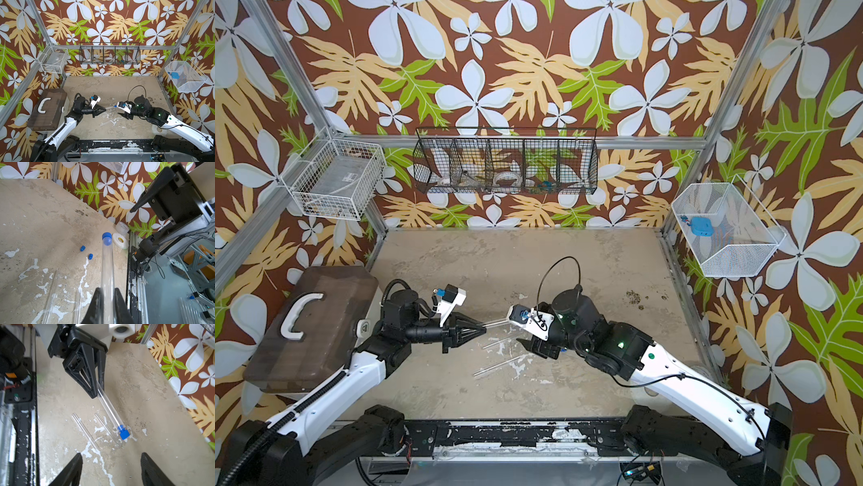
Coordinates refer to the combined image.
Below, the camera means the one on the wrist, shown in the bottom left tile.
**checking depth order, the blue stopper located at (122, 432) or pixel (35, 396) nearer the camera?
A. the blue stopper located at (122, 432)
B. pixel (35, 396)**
A

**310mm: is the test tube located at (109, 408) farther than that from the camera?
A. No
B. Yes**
A

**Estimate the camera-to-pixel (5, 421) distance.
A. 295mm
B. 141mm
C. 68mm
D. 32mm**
A

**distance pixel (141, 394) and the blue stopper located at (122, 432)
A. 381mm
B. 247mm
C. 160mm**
A

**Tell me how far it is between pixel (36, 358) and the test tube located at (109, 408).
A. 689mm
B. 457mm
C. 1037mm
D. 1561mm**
B

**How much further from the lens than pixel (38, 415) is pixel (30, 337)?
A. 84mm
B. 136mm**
B

